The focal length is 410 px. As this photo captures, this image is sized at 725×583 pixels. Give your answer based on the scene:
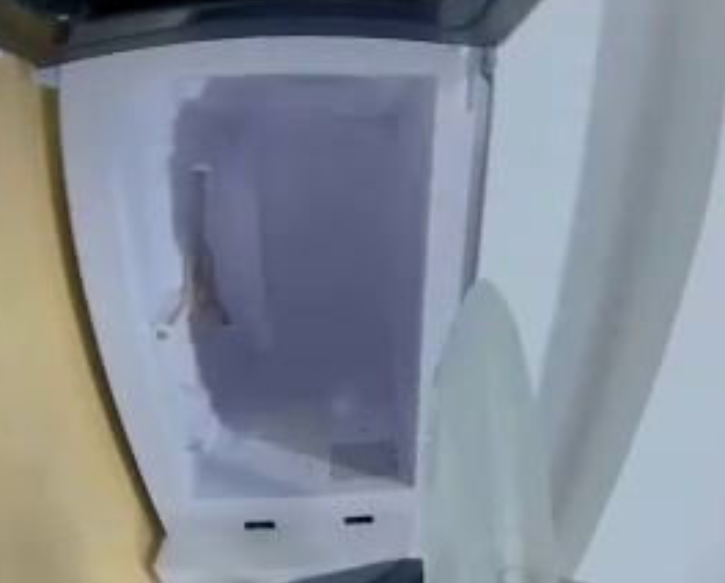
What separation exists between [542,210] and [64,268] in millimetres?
680

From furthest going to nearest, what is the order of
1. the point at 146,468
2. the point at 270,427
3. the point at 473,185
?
1. the point at 270,427
2. the point at 146,468
3. the point at 473,185

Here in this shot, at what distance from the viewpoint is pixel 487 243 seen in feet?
2.285

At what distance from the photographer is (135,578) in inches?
10.27

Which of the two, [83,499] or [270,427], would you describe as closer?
[83,499]

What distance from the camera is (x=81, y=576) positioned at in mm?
203

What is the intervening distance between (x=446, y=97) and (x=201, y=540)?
0.353 m

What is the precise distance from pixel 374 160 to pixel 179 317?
0.927ft

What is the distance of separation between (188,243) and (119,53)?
170 millimetres

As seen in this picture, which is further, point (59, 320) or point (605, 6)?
point (605, 6)

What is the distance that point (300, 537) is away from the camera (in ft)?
0.954

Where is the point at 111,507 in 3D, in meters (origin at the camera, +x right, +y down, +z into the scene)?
(-0.186, 0.146, 0.255)

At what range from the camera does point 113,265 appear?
23.4cm

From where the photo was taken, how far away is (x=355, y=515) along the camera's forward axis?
29.4 cm

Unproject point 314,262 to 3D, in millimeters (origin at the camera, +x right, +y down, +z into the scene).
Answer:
(-59, -36, 512)

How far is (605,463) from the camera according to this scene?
75.2 cm

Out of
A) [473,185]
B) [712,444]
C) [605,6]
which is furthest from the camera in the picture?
[712,444]

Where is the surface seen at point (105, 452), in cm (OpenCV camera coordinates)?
(-18.6, 10.7, 26.2)

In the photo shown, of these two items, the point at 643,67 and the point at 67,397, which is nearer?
the point at 67,397

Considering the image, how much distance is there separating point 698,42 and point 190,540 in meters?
0.978

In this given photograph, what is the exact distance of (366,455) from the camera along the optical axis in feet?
1.071

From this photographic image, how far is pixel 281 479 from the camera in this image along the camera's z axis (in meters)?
0.306

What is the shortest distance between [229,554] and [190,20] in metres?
0.338
